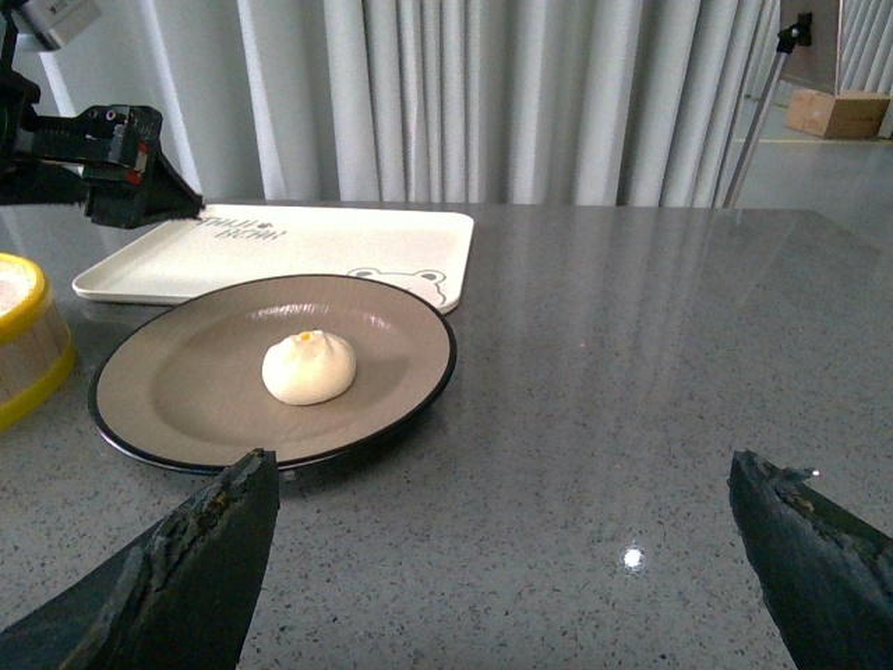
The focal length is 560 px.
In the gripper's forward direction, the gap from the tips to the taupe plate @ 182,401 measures 8.0 inches.
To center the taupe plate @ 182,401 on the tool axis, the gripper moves 6.8 inches left and 5.3 inches down.
